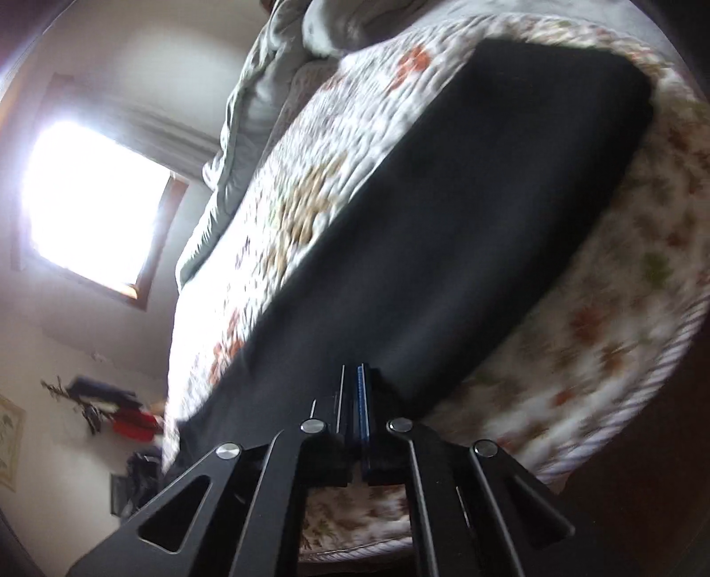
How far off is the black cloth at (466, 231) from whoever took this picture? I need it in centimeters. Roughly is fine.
10
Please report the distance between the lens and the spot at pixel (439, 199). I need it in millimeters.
116
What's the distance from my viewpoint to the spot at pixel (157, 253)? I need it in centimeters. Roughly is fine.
190
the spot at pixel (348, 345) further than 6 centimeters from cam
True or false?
true
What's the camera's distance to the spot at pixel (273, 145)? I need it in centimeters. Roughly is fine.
62
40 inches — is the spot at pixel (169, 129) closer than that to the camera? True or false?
false
